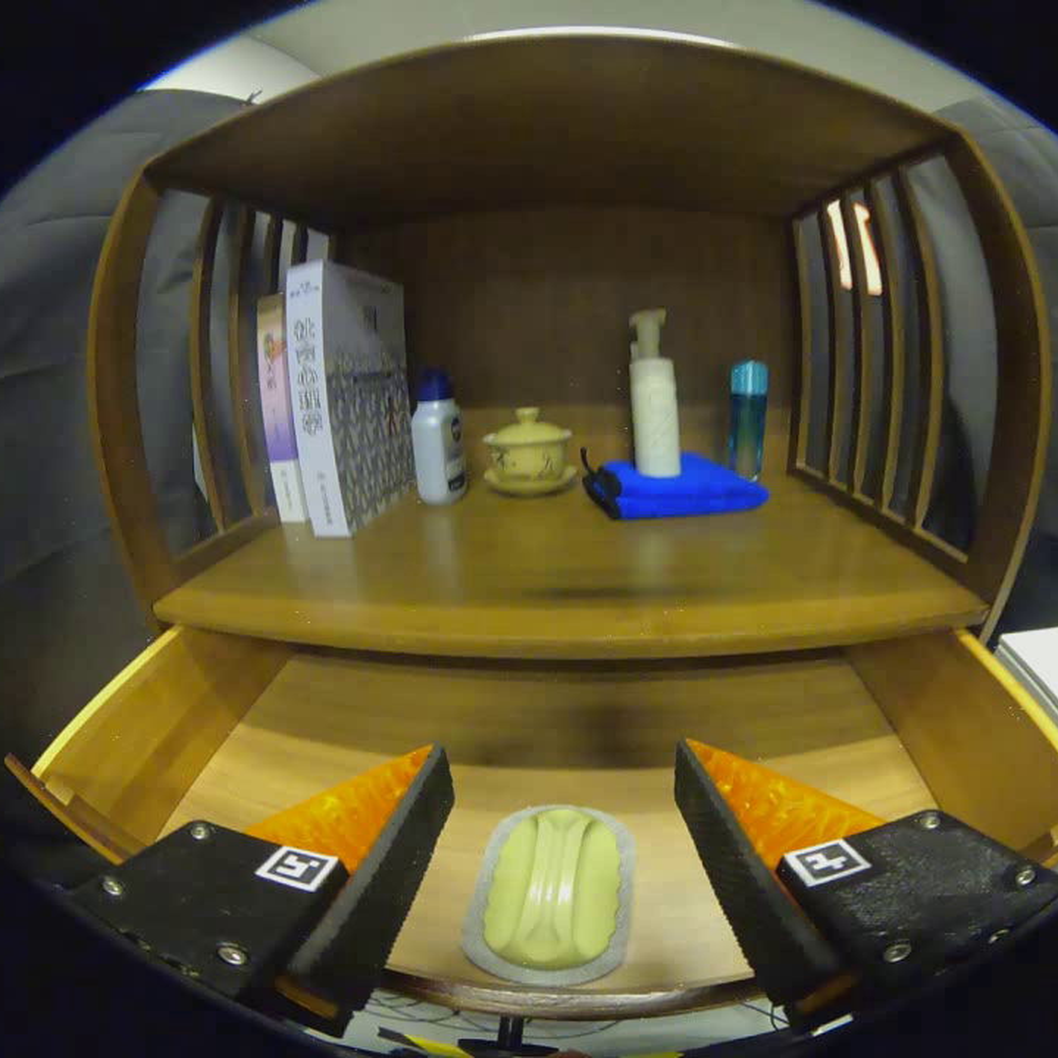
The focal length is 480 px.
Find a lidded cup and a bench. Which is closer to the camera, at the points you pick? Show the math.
Lidded cup: pixel (528, 448), depth ≈ 39.4 cm
Bench: pixel (567, 588), depth ≈ 25.6 cm
Depths: 25.6 < 39.4
Answer: bench
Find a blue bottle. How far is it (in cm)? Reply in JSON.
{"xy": [748, 419], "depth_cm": 39.9}
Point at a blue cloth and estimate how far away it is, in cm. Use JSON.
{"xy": [685, 487], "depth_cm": 36.7}
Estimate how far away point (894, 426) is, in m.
0.285
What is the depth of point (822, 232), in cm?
30.8
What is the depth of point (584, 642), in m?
0.209
